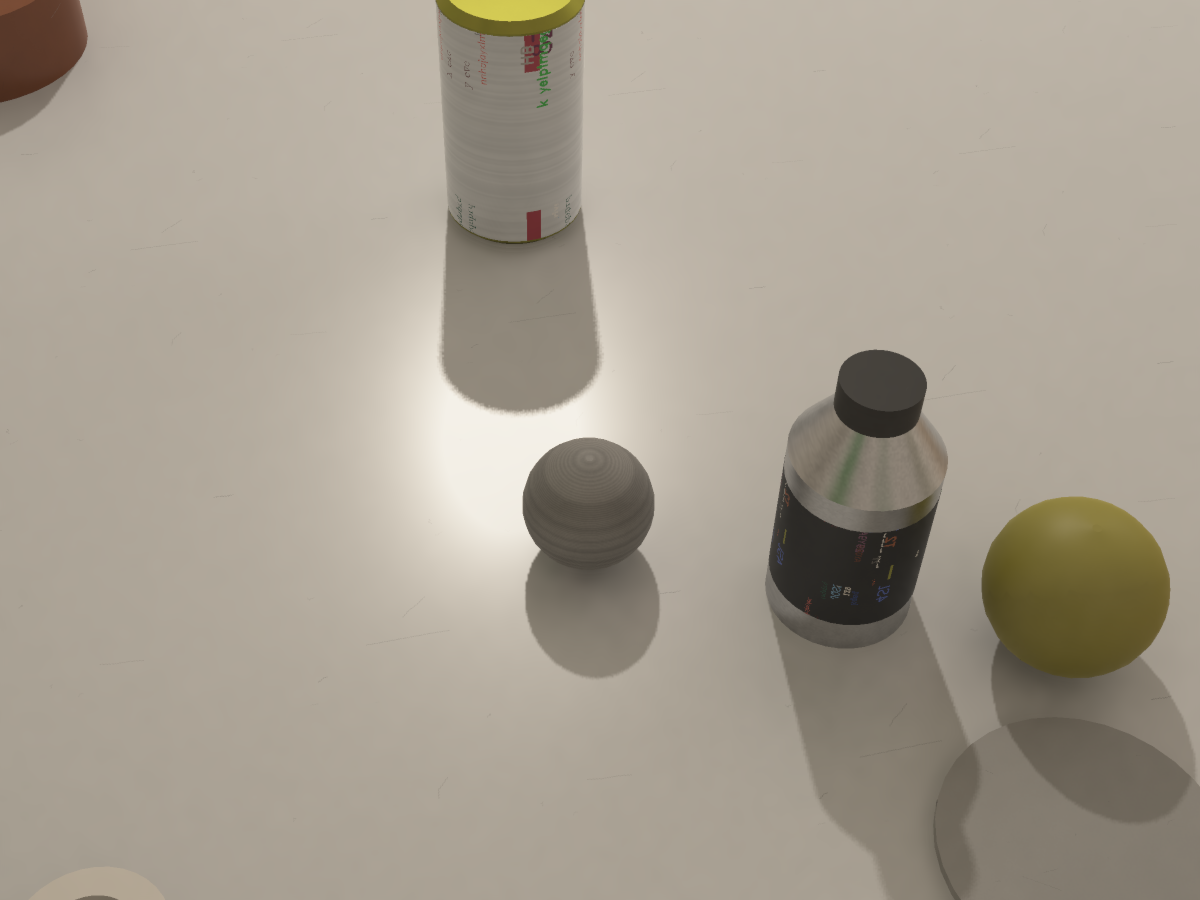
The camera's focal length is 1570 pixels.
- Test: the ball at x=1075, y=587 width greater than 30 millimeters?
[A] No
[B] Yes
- B
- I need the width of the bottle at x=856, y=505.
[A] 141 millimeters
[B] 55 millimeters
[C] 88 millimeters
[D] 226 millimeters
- B
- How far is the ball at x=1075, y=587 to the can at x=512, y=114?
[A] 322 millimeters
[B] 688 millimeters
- A
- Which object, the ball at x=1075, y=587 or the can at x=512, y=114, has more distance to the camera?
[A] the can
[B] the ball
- A
